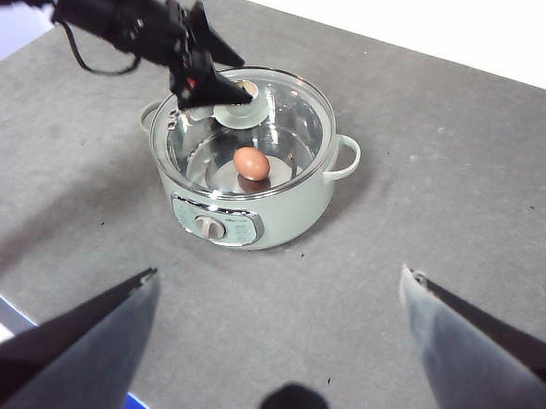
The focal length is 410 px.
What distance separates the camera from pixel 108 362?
0.327 feet

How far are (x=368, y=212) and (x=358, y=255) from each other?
75 mm

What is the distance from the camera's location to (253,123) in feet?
1.681

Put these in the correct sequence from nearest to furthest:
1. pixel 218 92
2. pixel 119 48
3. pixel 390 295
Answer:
pixel 119 48
pixel 218 92
pixel 390 295

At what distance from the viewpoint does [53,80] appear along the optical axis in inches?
32.17

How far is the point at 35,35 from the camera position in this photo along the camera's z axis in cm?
90.6

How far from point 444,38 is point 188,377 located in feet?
2.398

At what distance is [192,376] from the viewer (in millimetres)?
494

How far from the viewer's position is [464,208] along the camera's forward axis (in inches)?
23.77

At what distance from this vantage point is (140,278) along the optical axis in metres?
0.117

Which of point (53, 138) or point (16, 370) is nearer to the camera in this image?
point (16, 370)

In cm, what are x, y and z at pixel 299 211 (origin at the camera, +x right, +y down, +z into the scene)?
(3.3, 0.9, 52.0)

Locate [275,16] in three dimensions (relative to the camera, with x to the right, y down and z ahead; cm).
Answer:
(0.5, -41.8, 91.8)

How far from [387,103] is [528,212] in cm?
29.3

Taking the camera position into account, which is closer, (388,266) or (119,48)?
(119,48)

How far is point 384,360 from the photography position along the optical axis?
49.0cm

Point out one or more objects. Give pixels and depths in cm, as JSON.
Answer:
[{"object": "reddish-brown egg", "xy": [251, 163], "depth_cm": 56.3}]

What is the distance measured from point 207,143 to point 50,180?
0.264m
